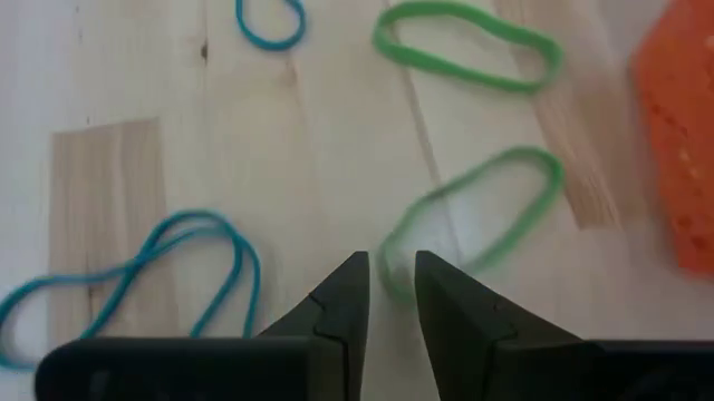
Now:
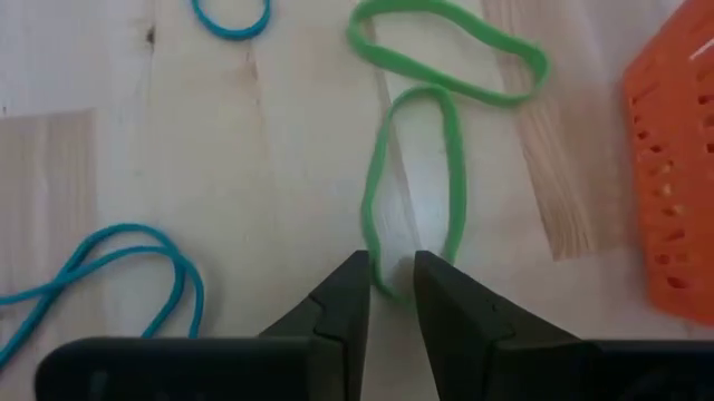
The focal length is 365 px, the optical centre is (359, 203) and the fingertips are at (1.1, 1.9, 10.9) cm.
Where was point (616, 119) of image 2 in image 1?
[628, 99]
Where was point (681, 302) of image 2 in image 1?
[709, 269]
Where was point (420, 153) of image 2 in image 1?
[447, 140]
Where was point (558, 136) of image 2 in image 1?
[574, 117]
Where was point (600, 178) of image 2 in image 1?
[618, 154]
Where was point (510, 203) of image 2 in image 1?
[533, 180]
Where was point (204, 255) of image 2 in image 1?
[261, 237]
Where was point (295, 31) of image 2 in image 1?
[328, 39]
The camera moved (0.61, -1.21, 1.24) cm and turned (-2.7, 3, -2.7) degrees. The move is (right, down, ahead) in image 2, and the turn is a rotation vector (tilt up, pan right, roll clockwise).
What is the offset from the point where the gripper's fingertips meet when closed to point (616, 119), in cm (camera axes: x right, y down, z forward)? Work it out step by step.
In image 1: (628, 99)
Lens distortion: small
With the camera's turn undone = (628, 99) rotated by (2.7, -3, 2.7) degrees = (608, 96)
Disparity in y = 96 - 119 = -23 px
Pixels from centre = 96 - 203 = -107 px
Depth = (focal length × move down - pixels from centre × move ahead) / disparity = (365 × (-1.21) - (-107) × 1.24) / (-23) = (-441.65 - (-132.68)) / (-23) = -308.97 / (-23) = 13.4 cm
Right of the camera ≈ 9.6 cm
Down from the camera ≈ -3.1 cm
Offset = (right, down, depth) - fingertips = (9.6, -3.1, 13.4) - (1.1, 1.9, 10.9) = (8.5, -5.0, 2.5) cm
Is that point where the fingertips would close? no
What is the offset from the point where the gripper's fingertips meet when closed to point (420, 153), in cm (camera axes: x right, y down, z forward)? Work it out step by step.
In image 1: (447, 140)
Lens distortion: small
With the camera's turn undone = (447, 140) rotated by (2.7, -3, 2.7) degrees = (431, 127)
Disparity in y = 127 - 153 = -26 px
Pixels from centre = 127 - 203 = -76 px
Depth = (focal length × move down - pixels from centre × move ahead) / disparity = (365 × (-1.21) - (-76) × 1.24) / (-26) = (-441.65 - (-94.24)) / (-26) = -347.41 / (-26) = 13.4 cm
Right of the camera = (x - centre x) × depth / focal length = (420 - 359) × 13.4 / 365 = 2.2 cm
Down from the camera = (y - centre y) × depth / focal length = (153 - 203) × 13.4 / 365 = -1.8 cm
Offset = (right, down, depth) - fingertips = (2.2, -1.8, 13.4) - (1.1, 1.9, 10.9) = (1.1, -3.7, 2.5) cm
Is that point where the fingertips would close? no
